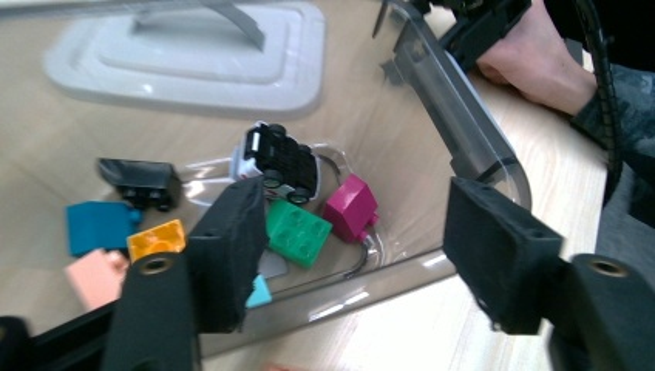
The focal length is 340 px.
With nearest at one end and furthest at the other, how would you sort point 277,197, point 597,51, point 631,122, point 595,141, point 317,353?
1. point 317,353
2. point 277,197
3. point 597,51
4. point 631,122
5. point 595,141

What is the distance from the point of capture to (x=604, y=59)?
0.27 m

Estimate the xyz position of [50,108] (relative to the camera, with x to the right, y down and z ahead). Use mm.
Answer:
(-230, -64, 276)

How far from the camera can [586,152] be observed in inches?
12.97

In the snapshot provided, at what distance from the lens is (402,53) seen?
0.640 ft

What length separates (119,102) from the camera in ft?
0.93

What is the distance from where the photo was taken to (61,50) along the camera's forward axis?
0.982 ft

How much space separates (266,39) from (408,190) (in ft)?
0.67

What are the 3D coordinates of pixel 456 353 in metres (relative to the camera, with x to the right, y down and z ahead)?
(0.088, 0.114, 0.226)

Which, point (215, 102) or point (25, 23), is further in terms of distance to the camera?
point (25, 23)

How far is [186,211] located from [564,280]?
0.774ft

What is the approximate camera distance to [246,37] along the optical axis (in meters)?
0.33

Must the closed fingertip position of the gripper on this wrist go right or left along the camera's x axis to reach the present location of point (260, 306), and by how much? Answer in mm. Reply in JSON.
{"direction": "left", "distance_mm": 30}

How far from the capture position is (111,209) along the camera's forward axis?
0.705 feet

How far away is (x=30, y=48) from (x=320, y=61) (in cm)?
26.5

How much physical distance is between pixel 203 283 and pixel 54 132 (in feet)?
0.92

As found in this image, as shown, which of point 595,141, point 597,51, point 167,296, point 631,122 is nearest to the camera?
point 167,296

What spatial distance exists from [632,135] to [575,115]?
49 mm

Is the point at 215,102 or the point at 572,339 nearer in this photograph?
the point at 572,339

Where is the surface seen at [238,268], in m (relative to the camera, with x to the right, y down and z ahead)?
(-0.021, 0.019, 0.078)

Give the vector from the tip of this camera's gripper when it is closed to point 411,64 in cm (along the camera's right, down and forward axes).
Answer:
(3.9, -7.7, 7.7)

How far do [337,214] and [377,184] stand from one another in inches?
2.64

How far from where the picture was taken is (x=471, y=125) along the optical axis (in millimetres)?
159

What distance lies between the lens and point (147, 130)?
0.28 metres

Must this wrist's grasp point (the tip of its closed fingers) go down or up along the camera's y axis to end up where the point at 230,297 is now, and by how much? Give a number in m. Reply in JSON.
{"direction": "down", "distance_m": 0.018}

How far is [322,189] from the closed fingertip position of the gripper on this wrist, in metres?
0.16

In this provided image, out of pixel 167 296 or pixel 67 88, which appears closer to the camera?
pixel 167 296
